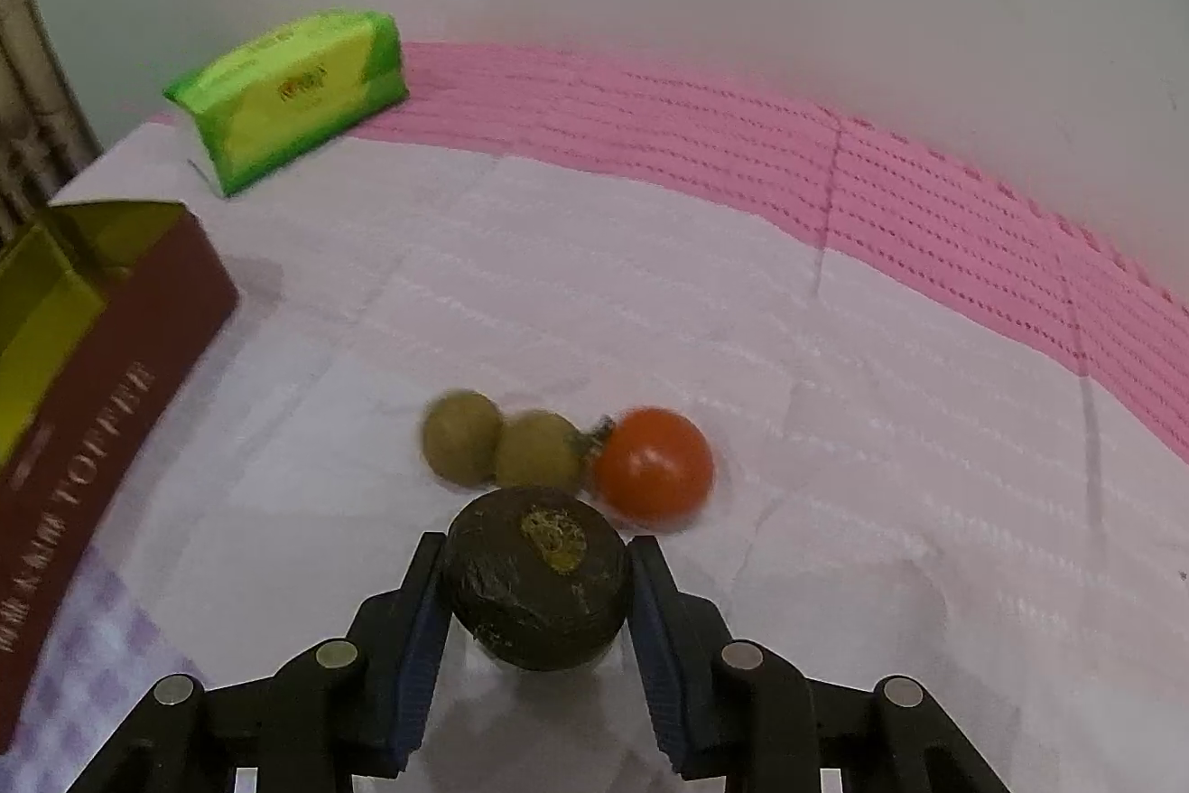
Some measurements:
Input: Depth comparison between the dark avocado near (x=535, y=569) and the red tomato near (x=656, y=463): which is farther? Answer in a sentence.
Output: The red tomato is the farther one.
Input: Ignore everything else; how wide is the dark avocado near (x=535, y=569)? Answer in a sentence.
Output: I'd say 3.7 centimeters.
